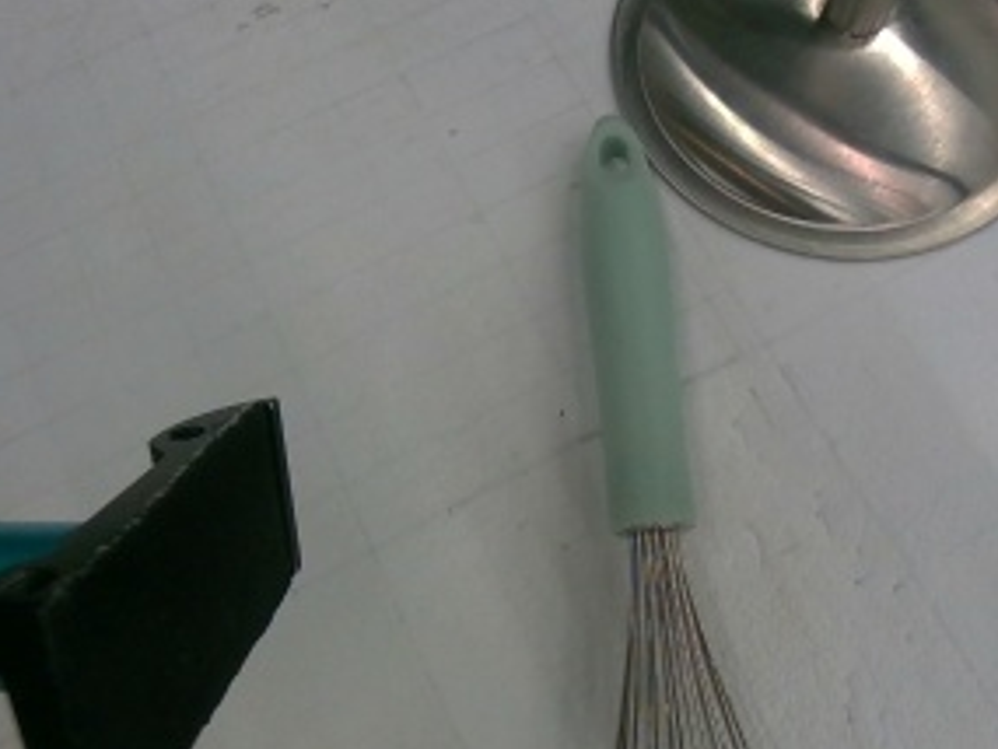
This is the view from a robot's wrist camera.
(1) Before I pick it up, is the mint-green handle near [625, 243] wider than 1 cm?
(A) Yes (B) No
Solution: (A) Yes
